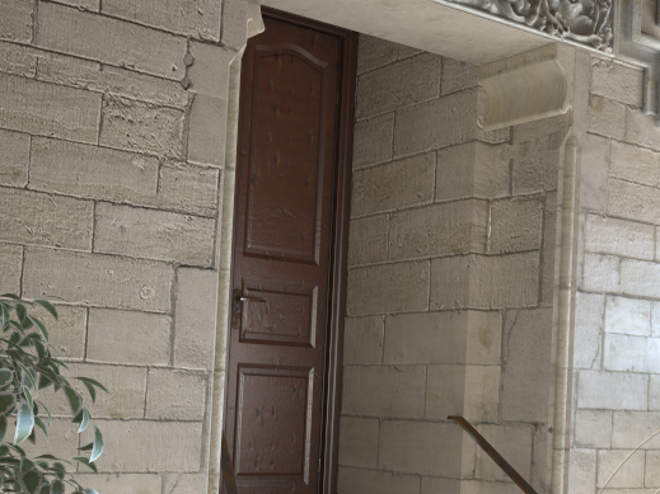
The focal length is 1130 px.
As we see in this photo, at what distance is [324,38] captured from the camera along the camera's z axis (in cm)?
476

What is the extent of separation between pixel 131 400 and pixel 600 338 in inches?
69.0

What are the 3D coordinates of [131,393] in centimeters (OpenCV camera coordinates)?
(-50, 37, 286)

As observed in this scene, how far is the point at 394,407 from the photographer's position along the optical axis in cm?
432

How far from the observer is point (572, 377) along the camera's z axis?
12.4 ft

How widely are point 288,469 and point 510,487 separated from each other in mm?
1019

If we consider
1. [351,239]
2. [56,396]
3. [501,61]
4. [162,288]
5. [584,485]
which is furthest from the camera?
[351,239]

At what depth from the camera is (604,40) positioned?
3.93m

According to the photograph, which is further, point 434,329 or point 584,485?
point 434,329

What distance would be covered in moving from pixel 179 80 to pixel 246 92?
4.98ft

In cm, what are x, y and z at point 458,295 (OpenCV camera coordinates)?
(47, 18, 409)

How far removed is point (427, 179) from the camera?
14.2ft

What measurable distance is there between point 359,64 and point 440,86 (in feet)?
1.91

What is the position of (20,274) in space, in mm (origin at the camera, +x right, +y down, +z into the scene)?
(-738, 69, 2733)

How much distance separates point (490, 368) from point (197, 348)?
1.41 m

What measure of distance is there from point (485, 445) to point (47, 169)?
5.97 feet

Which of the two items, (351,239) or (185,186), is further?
(351,239)

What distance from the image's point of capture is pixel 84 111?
9.39 feet

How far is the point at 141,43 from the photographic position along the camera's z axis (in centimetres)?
297

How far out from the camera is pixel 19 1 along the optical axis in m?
2.79

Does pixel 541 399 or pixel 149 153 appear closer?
pixel 149 153

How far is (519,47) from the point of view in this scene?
154 inches

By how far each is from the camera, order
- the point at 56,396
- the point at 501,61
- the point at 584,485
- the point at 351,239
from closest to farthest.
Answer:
the point at 56,396, the point at 584,485, the point at 501,61, the point at 351,239
